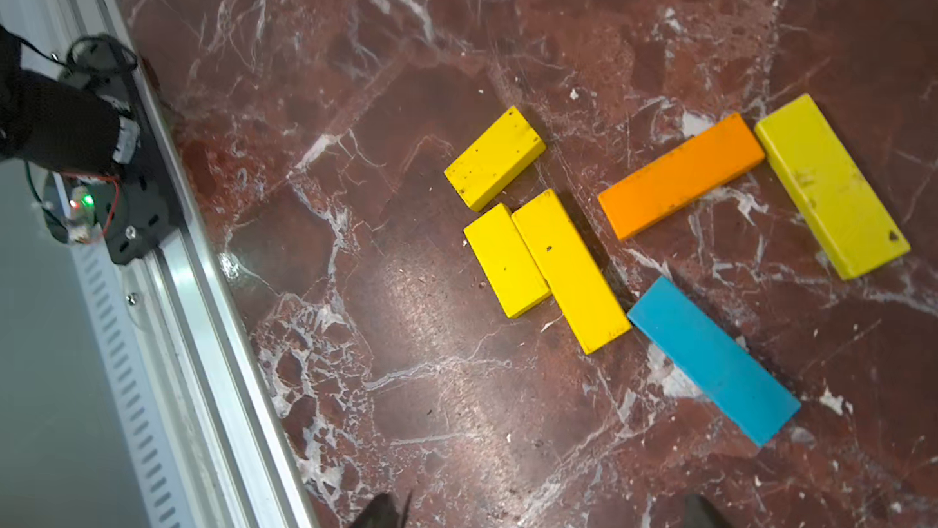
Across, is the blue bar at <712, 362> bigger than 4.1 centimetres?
No.
